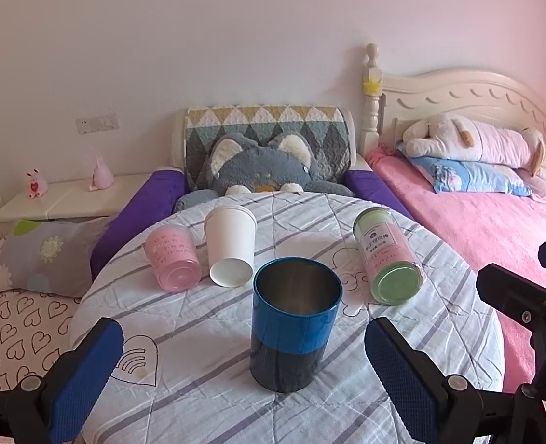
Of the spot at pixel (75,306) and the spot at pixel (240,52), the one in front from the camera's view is the spot at pixel (75,306).
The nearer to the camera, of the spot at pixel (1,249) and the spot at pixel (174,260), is the spot at pixel (174,260).
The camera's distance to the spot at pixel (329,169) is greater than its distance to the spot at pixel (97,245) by 45.4 cm.
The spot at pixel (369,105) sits 121.1 cm from the camera.
